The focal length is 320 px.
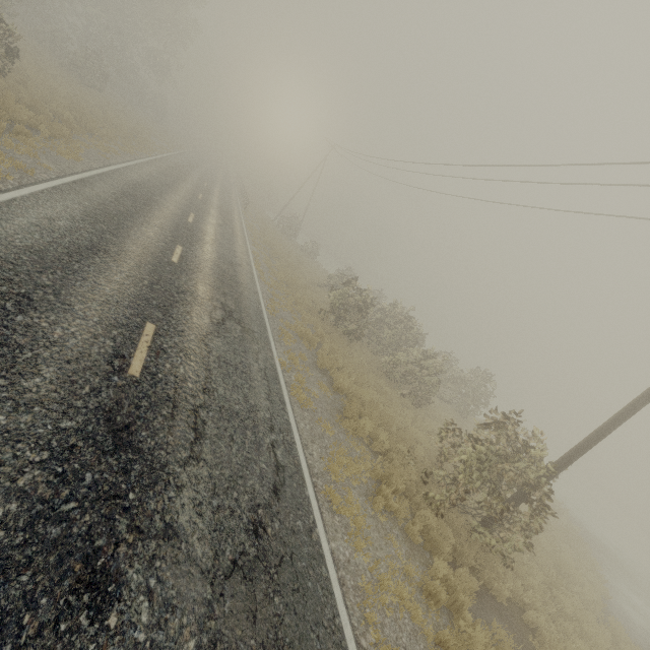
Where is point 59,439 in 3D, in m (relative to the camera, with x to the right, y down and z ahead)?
(-3.14, 1.35, 3.84)

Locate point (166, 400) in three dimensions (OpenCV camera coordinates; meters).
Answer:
(-2.66, 1.26, 5.43)

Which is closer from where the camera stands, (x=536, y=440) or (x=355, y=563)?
(x=355, y=563)

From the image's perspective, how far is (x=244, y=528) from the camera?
4566mm

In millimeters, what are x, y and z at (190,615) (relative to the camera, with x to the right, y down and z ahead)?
(-1384, 2992, 3342)

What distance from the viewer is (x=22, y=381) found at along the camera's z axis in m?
4.10

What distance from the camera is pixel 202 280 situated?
417 inches

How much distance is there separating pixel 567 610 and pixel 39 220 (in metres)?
17.1

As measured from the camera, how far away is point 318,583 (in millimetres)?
4734

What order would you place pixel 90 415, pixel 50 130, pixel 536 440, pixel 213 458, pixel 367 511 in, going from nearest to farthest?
pixel 90 415, pixel 213 458, pixel 367 511, pixel 536 440, pixel 50 130

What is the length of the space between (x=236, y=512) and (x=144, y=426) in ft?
6.00

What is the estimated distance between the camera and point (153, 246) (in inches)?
400

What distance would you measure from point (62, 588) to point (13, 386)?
8.00ft

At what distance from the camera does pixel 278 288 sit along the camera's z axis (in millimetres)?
17406

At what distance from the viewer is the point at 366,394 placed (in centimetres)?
1162

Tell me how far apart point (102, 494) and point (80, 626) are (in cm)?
120

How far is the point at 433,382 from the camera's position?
623 inches

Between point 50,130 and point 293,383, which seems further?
point 50,130

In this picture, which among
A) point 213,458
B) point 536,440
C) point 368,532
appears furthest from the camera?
point 536,440

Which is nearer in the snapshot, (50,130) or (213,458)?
(213,458)

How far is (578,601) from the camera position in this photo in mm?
10672
